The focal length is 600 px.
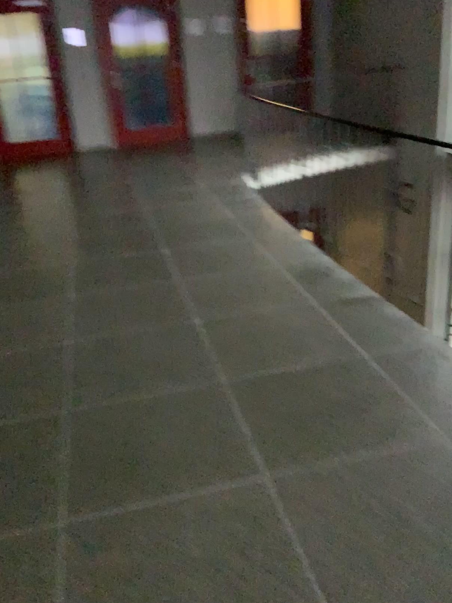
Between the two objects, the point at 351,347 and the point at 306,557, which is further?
the point at 351,347

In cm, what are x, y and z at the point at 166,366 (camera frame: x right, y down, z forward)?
(-28, 31, 285)

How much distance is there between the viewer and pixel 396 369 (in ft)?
8.79

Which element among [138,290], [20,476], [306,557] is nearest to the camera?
[306,557]

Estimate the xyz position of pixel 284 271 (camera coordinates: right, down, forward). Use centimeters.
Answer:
(38, -20, 392)

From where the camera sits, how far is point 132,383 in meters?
2.72

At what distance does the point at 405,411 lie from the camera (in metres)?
2.37

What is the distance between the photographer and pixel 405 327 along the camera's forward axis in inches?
120

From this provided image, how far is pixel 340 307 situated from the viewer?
3.34 metres

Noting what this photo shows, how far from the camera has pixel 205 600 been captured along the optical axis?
1.63 meters

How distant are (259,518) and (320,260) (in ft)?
8.02

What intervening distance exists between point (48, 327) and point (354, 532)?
2.15 m

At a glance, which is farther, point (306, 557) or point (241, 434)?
point (241, 434)

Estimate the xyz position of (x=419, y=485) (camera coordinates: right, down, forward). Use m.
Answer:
(0.64, 0.61, 1.98)

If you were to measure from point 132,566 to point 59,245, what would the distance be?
11.1 ft

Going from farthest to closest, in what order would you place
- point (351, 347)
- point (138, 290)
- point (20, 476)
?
point (138, 290)
point (351, 347)
point (20, 476)

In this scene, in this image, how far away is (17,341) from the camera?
323 cm

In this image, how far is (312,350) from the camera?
114 inches

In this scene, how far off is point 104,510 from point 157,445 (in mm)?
364

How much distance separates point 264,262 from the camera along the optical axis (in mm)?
4084

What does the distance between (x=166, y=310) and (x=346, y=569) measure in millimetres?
2011

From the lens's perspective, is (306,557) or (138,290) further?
(138,290)

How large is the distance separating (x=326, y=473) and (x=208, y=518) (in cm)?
44
